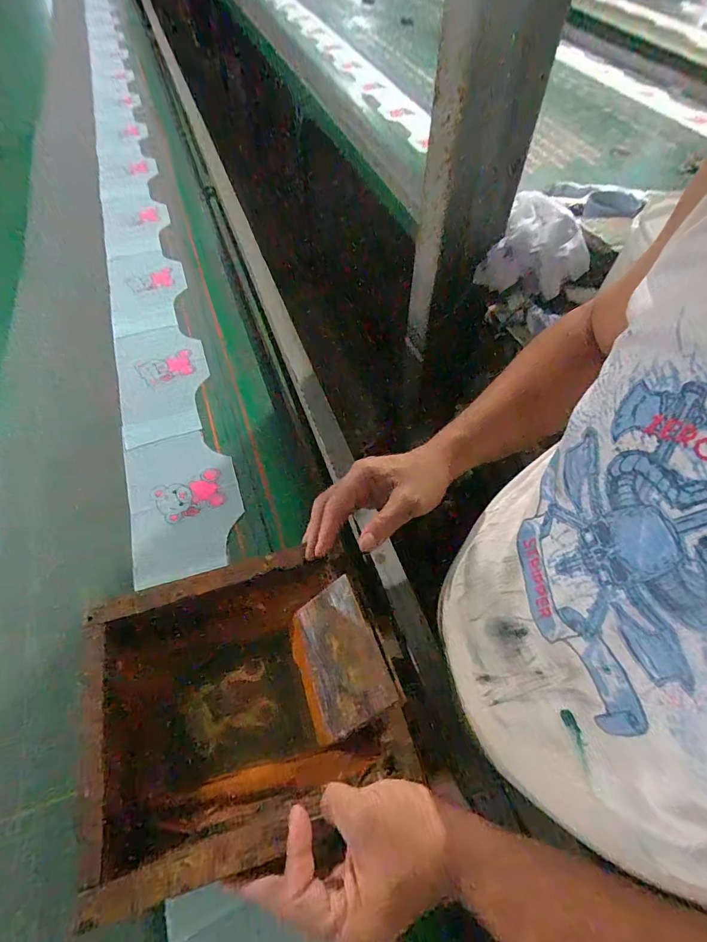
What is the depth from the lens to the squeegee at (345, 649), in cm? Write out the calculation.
Edges: (308, 601), (362, 727)
True span across the line of sight ≈ 12.6 cm
Span in pixels = √((362 − 308)² + (727 − 601)²) = 137 px
Focal length ≈ 410 px
Depth = focal length × true span ÷ span in pixels = 410 × 12.6 ÷ 137 = 37.7 cm
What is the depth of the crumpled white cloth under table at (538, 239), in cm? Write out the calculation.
Edges: (544, 193), (491, 292)
True span across the line of sight ≈ 20.9 cm
Span in pixels = √((544 − 491)² + (292 − 193)²) = 112 px
Depth = focal length × true span ÷ span in pixels = 410 × 20.9 ÷ 112 = 76.5 cm
